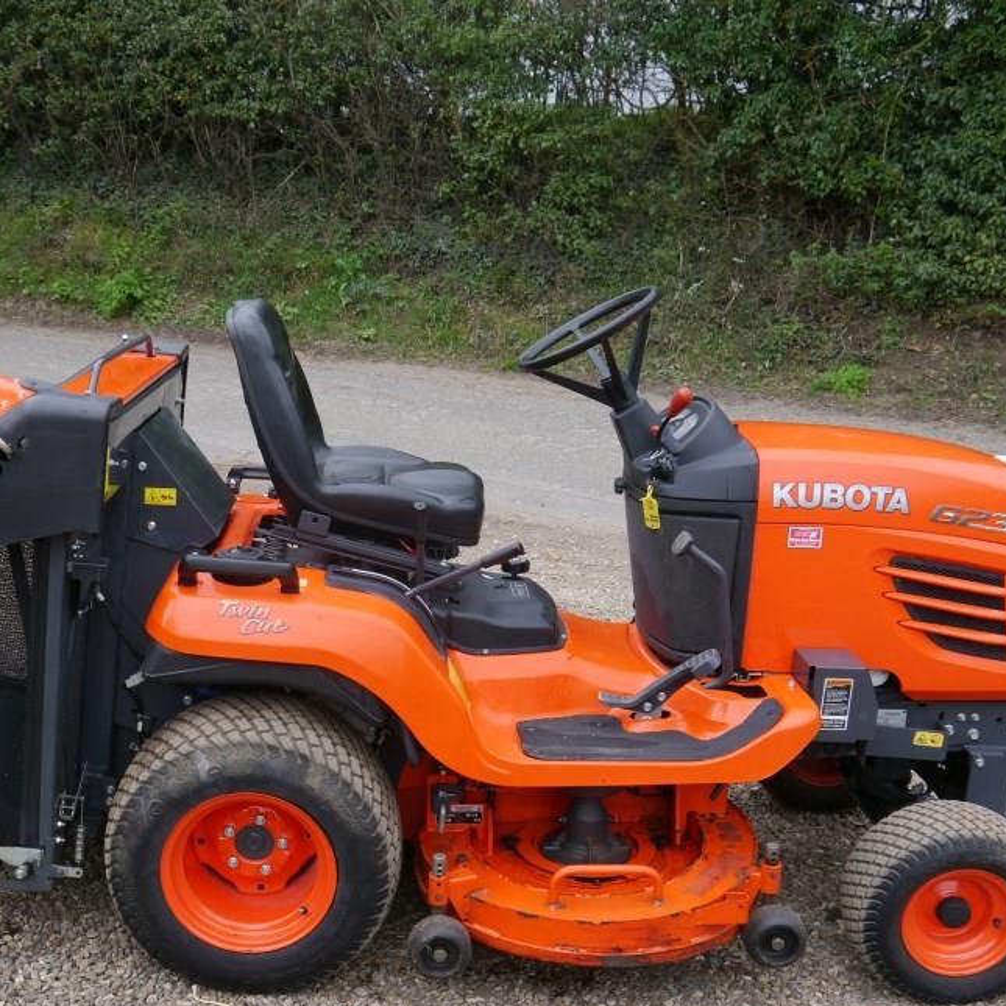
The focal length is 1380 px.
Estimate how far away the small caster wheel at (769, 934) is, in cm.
267.9
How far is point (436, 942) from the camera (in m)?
2.618
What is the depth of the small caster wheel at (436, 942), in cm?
264.8
